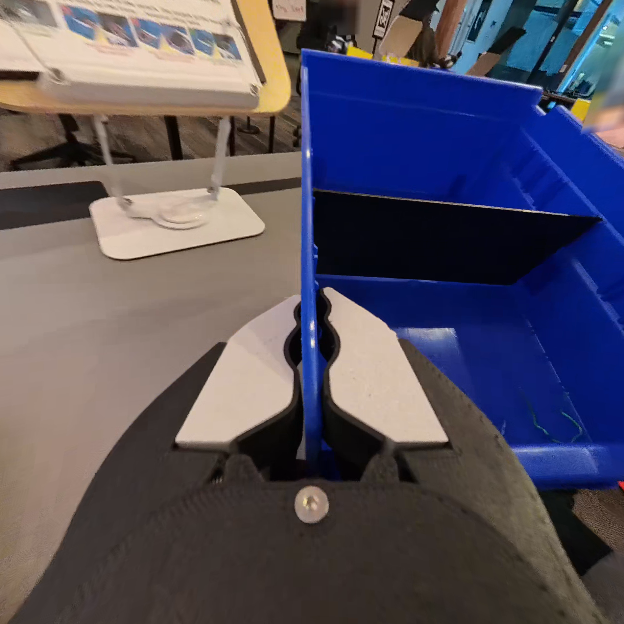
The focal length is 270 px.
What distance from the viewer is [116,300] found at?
0.306 m

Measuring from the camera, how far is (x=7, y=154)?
184.9 cm

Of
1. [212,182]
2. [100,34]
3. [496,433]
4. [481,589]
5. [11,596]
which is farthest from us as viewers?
[212,182]

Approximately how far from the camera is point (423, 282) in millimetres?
233

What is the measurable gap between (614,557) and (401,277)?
0.264 metres

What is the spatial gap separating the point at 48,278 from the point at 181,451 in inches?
14.73

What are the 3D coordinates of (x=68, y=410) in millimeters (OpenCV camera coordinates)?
(-198, 80, 221)

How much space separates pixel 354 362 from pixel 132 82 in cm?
35.1

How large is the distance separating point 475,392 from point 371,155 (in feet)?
0.780

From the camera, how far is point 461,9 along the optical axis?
10.783ft

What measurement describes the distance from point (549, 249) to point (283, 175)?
54.5cm

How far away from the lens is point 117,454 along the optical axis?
6.0 centimetres

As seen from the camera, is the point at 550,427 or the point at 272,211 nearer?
the point at 550,427

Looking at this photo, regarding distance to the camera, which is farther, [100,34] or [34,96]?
[100,34]

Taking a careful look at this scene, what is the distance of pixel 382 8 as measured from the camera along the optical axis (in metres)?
2.804

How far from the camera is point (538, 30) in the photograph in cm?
470.6

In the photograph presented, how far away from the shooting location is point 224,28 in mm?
335

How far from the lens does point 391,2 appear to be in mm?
2799

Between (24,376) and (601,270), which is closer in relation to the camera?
(601,270)

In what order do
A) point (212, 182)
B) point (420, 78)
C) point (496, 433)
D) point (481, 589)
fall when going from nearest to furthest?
point (481, 589)
point (496, 433)
point (420, 78)
point (212, 182)

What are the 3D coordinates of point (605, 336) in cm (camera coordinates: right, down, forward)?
(19.2, 1.7, 17.7)

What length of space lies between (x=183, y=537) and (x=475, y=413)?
6.8 centimetres

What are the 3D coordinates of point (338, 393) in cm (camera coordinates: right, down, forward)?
(0.7, 2.3, 7.4)
